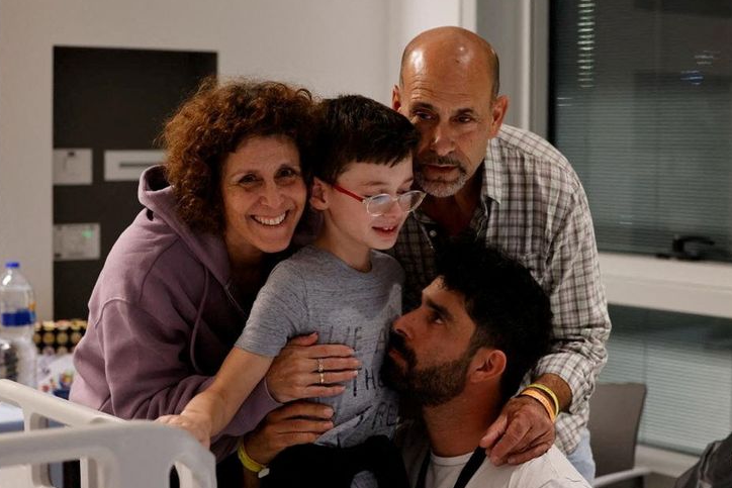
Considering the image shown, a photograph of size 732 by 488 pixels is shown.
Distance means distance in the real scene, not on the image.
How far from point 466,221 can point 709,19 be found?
176cm

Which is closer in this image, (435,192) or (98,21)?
(435,192)

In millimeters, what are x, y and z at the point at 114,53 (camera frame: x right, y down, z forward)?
(-885, -673, 4156)

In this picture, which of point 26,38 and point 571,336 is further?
point 26,38

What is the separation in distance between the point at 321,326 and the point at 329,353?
6 cm

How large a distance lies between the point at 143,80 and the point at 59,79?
307 mm

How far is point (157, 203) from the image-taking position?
1.99m

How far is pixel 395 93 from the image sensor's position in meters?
2.26

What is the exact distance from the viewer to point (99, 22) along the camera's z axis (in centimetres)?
394

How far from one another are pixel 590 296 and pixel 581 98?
191 centimetres

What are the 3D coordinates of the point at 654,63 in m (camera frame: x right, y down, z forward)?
(0.96, -0.60, 3.89)

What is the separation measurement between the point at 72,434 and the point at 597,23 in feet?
10.4

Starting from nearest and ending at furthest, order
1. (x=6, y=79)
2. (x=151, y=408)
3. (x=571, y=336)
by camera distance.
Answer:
(x=151, y=408) → (x=571, y=336) → (x=6, y=79)

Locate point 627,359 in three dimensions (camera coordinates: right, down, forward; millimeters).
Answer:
(906, 400, 4076)

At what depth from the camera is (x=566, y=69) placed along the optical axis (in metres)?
4.18

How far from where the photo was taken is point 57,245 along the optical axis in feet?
13.2

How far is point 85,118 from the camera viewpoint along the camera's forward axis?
412 cm

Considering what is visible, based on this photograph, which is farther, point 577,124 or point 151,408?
point 577,124

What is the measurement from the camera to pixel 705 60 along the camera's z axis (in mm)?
3743

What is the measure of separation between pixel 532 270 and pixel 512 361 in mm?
276

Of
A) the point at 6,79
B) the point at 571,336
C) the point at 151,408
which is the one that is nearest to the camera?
the point at 151,408

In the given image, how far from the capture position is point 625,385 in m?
3.32

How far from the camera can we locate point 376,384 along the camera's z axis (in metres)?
2.01
